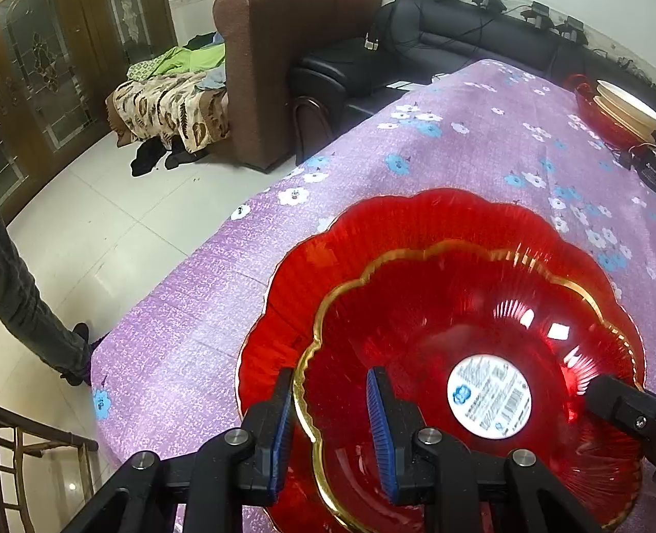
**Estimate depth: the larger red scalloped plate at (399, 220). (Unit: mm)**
151

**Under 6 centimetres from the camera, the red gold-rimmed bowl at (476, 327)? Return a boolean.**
false

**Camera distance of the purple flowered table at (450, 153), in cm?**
26.3

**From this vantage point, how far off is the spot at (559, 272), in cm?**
13.6

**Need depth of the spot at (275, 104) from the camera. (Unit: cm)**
122.9

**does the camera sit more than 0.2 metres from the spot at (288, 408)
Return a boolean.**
false

